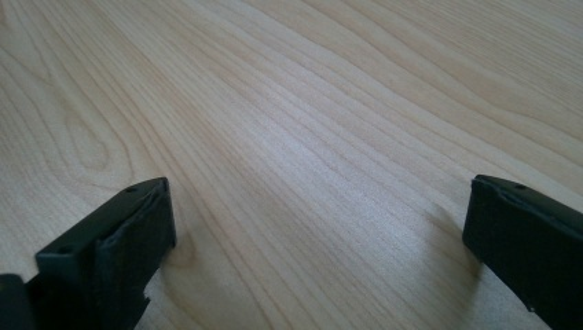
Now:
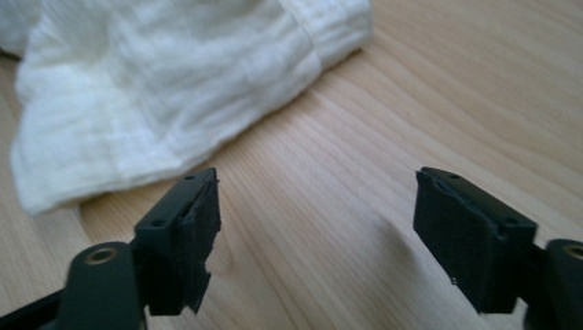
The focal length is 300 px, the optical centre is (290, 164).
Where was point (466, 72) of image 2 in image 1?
[452, 36]
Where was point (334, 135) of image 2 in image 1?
[310, 105]
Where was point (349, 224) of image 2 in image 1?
[329, 203]
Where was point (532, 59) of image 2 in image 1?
[520, 22]
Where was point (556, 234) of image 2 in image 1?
hidden
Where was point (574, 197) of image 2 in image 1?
[571, 163]
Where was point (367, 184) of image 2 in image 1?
[348, 158]
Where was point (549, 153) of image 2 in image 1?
[542, 118]
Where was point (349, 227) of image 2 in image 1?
[329, 206]
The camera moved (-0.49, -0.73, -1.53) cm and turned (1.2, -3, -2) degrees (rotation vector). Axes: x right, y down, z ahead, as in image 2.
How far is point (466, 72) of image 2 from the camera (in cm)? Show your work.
Same point in image 1: (452, 36)
Lens distortion: small
Without the rotation = (452, 36) rotated by (-1.2, 3, 2) degrees = (476, 46)
Disparity in y = 46 - 72 = -26 px
Pixels from centre = 46 - 164 = -118 px
Depth = (focal length * move down - pixels from centre * move ahead) / disparity = (300 * (-0.73) - (-118) * (-1.53)) / (-26) = (-219 - 180.54) / (-26) = -399.54 / (-26) = 15.4 cm
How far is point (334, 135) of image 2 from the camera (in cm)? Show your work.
Same point in image 1: (310, 105)
Lens distortion: small
Without the rotation = (310, 105) rotated by (-1.2, 3, 2) degrees = (328, 112)
Disparity in y = 112 - 135 = -23 px
Pixels from centre = 112 - 164 = -52 px
Depth = (focal length * move down - pixels from centre * move ahead) / disparity = (300 * (-0.73) - (-52) * (-1.53)) / (-23) = (-219 - 79.56) / (-23) = -298.56 / (-23) = 13.0 cm
